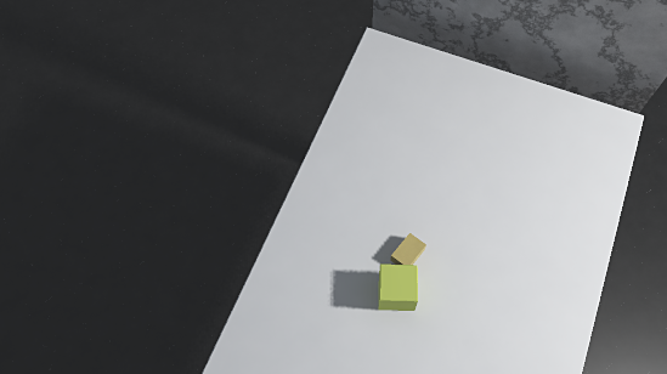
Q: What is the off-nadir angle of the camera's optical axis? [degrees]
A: 26
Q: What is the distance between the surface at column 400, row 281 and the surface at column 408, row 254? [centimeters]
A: 7.2
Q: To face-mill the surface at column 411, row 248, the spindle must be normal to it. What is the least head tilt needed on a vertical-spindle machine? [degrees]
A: 1
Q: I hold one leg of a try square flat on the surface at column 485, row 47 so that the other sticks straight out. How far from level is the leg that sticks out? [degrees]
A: 0
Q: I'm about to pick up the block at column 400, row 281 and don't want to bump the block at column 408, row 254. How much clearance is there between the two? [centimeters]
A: 0.7
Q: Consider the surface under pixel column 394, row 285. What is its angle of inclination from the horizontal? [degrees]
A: 0
